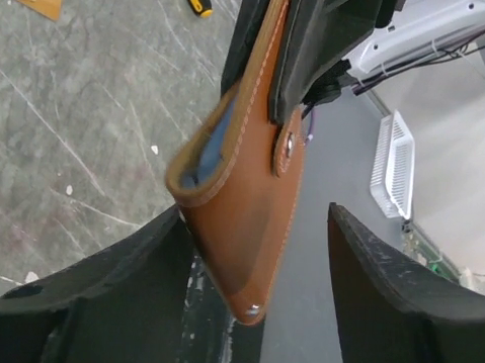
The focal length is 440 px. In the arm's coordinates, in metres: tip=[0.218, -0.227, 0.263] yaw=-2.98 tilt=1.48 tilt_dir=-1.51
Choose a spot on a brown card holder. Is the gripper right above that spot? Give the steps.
Brown card holder: at (239, 203)
Where the gripper would land: (260, 211)
Error right in the picture ≈ -0.024 m
Error up in the picture ≈ -0.010 m
Picture right, in the arm's axes = (cos(yaw), sin(yaw)) = (cos(-2.98), sin(-2.98)) = (-0.987, -0.161)
Picture up, in the arm's axes = (-sin(yaw), cos(yaw)) = (0.161, -0.987)
Move = error right * picture right + error up * picture up = -0.024 * (-0.987, -0.161) + (-0.010) * (0.161, -0.987) = (0.022, 0.014) m
Target = tip + move = (0.218, -0.227) + (0.022, 0.014) = (0.240, -0.213) m
Length of the move = sqrt(0.022^2 + 0.014^2) = 0.026 m
Lined up (within 0.02 m)? 0.026 >= 0.02, so no
